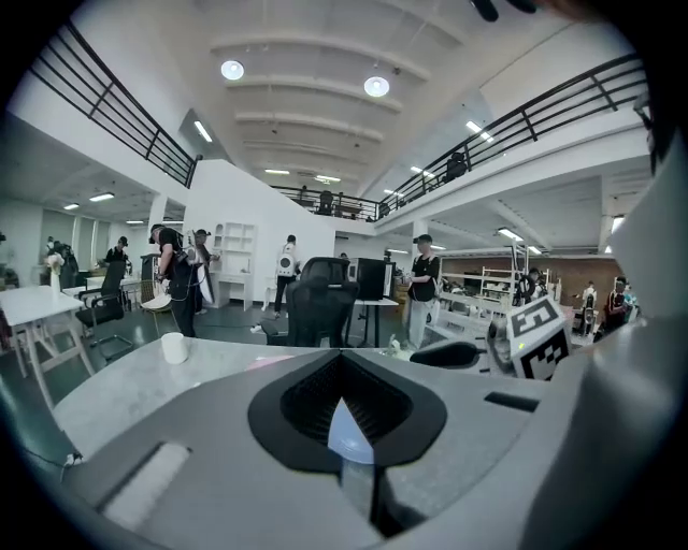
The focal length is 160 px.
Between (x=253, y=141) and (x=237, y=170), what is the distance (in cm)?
323.2

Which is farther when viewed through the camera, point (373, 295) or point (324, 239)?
point (324, 239)

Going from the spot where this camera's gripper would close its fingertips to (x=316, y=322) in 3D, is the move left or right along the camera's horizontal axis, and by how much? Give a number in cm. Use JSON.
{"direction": "left", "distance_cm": 15.7}

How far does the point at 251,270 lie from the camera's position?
3.424 meters

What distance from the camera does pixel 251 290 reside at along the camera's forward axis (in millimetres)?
3427

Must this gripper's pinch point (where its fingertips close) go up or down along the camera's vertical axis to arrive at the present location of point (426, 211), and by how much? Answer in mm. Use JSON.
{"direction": "up", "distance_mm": 1314}

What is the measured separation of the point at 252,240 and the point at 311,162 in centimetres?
521.5

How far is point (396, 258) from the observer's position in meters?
6.665

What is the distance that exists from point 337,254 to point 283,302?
9.665 ft

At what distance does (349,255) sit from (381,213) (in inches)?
77.39

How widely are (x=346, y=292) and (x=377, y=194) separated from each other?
7.883 m

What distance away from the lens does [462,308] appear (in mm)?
3518

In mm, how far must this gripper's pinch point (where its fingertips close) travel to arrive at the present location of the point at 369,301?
1720

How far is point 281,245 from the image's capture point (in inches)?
142.13

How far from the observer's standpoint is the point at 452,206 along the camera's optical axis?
96.15 inches

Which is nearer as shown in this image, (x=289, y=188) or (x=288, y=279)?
(x=288, y=279)

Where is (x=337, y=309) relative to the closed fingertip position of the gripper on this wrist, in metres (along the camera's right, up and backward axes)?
(-0.032, -0.205, -0.925)

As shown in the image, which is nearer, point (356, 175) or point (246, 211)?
point (246, 211)

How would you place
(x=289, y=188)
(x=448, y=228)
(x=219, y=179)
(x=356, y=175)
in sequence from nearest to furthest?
(x=219, y=179) → (x=448, y=228) → (x=289, y=188) → (x=356, y=175)

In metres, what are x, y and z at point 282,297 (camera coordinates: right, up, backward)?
(-1.211, -0.556, -3.222)

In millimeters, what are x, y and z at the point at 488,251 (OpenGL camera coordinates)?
(2256, 281, -1960)

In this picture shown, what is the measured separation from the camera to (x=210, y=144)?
3672 mm

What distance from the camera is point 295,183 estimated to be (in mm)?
7182

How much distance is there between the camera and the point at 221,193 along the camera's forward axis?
3.140 m

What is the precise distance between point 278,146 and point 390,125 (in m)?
4.302

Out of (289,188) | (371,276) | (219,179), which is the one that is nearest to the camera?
(371,276)

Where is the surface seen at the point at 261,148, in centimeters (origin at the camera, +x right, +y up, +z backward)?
(-324.5, 501.6, -535.5)
